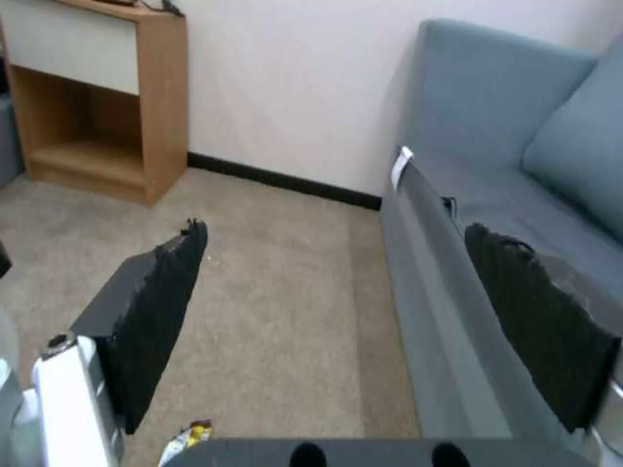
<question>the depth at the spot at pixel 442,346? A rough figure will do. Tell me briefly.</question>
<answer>57 centimeters.</answer>
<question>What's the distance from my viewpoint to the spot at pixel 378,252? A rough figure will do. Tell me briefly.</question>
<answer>113 centimeters or so.</answer>
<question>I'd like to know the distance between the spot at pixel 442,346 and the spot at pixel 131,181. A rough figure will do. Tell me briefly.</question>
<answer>approx 98 centimeters</answer>
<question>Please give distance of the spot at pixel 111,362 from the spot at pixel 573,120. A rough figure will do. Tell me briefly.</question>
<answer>Just about 116 centimeters.</answer>
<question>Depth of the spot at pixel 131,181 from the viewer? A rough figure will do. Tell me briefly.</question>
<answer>103 centimeters or so.</answer>
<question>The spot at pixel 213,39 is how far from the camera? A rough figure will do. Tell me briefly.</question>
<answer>119 centimeters, roughly.</answer>
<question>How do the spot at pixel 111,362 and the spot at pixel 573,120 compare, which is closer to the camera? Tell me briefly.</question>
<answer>Looks like the spot at pixel 111,362.</answer>
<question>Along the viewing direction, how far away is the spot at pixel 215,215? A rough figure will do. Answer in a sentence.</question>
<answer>The camera is 110 centimeters from the spot at pixel 215,215.</answer>
